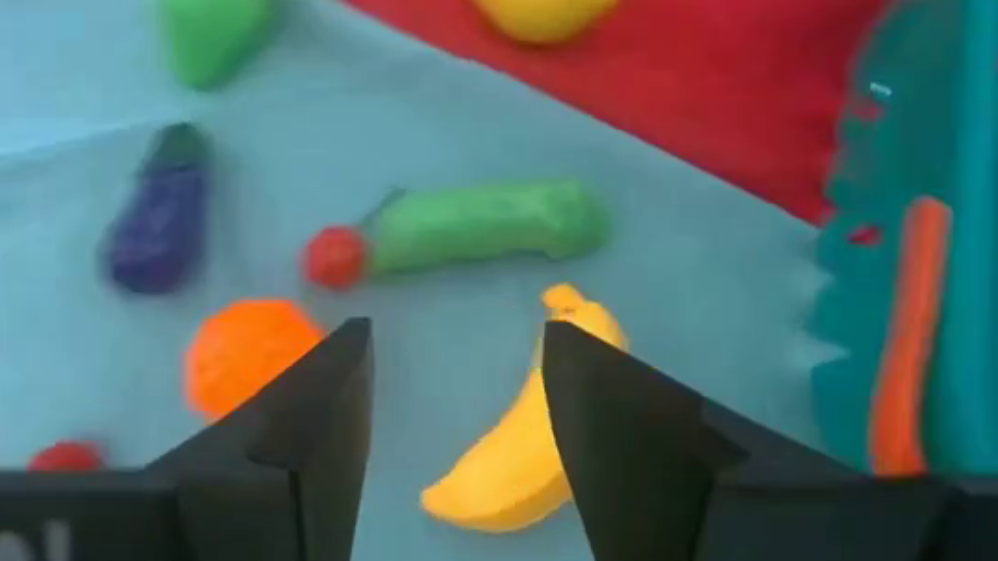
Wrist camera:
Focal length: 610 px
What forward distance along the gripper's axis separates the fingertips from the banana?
approx. 69 mm

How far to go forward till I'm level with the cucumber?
approx. 114 mm

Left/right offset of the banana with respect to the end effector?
23 mm right

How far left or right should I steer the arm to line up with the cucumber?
14 mm right

